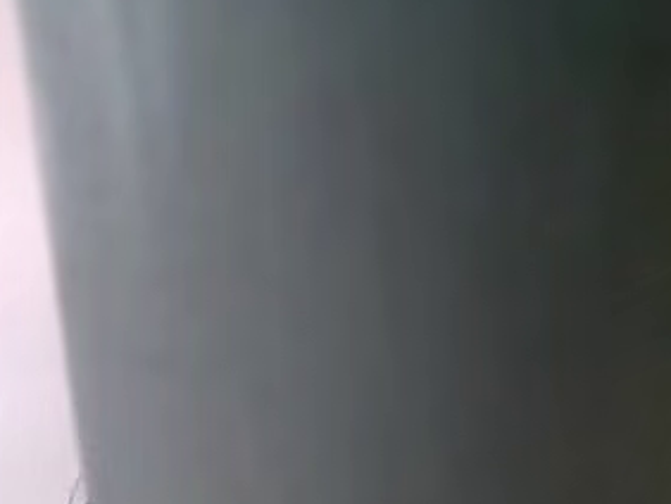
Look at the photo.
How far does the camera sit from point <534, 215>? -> About 4.4 cm from the camera.
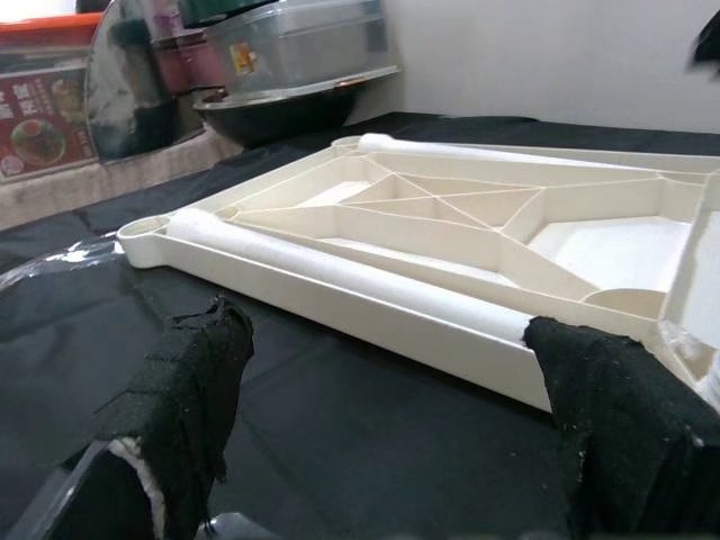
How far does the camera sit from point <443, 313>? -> About 24.2 cm from the camera.
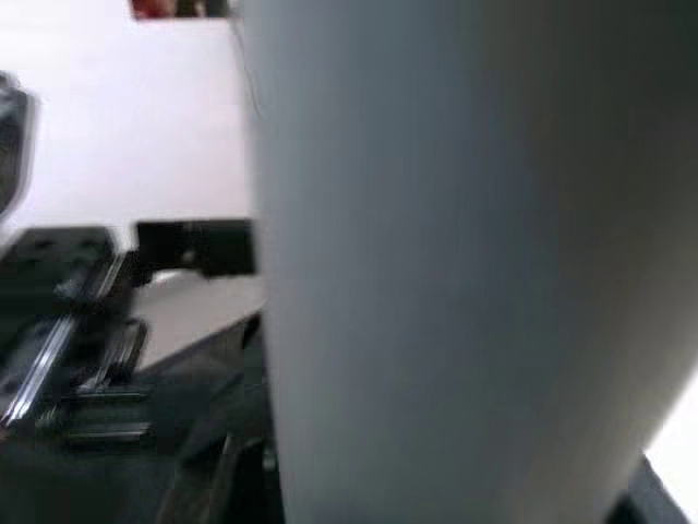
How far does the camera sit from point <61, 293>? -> About 12.0 cm from the camera.
